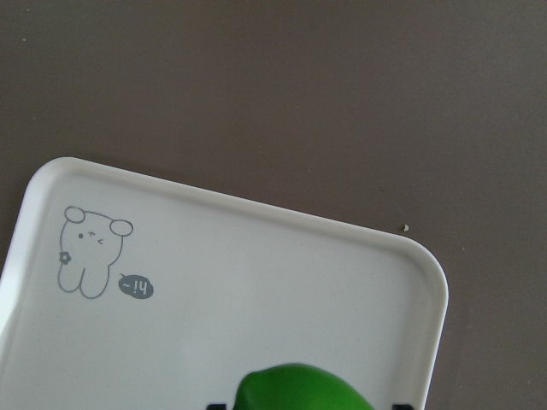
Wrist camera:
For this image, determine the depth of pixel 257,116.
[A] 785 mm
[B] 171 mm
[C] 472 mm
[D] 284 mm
[D]
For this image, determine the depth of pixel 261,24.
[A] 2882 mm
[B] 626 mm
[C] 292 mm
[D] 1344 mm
[C]
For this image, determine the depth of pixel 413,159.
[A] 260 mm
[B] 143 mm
[A]
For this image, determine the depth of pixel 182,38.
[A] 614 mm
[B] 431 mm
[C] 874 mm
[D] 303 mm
[D]
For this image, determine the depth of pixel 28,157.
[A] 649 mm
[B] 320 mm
[B]
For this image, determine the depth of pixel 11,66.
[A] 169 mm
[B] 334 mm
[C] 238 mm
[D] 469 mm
[B]
